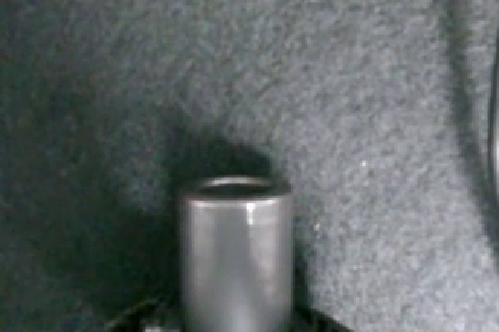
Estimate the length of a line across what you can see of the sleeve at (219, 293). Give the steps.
True size ≈ 1.8 cm
Endpoints: (180, 293), (292, 293)
Apparent size = 292 - 180 = 112 px
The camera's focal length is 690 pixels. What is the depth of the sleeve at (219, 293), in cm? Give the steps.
Distance = focal length * true size / apparent size = 690 * 1.8 / 112 = 11.1 cm
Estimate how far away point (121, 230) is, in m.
0.12
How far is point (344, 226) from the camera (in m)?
0.12
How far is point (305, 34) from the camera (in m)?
0.12
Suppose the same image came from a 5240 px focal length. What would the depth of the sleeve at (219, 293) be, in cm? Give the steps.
Distance = focal length * true size / apparent size = 5240 * 1.8 / 112 = 84.2 cm
